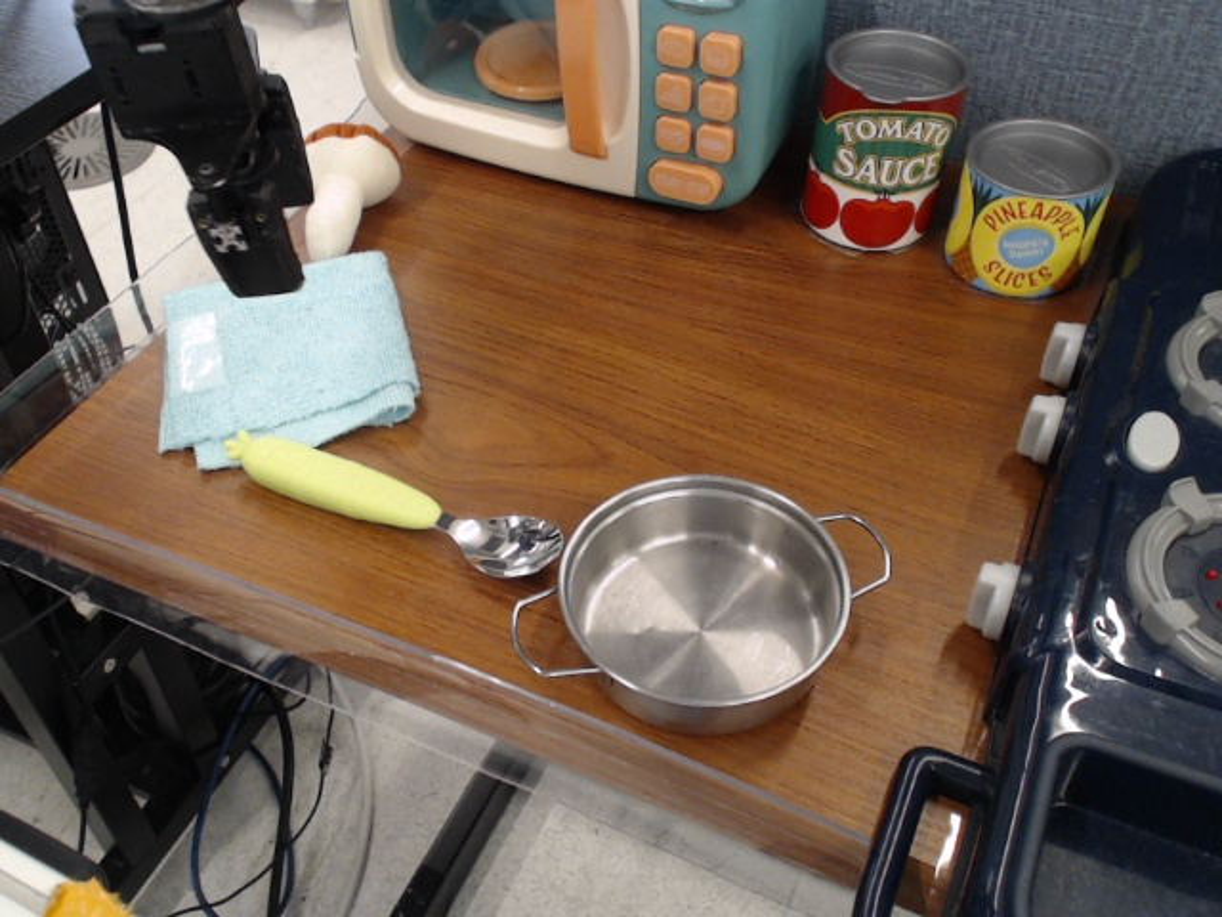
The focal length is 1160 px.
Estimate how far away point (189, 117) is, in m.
0.40
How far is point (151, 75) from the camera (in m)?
0.39
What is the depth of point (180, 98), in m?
0.40
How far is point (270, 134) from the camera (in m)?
0.46
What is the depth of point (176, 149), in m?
0.40
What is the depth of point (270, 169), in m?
0.47
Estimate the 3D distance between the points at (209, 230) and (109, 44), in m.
0.07
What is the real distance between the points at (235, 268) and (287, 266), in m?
0.02
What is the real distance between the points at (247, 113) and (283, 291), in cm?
6.7
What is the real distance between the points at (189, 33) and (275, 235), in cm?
7.1
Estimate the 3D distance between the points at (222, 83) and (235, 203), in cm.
4.1
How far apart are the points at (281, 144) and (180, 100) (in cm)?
6.6
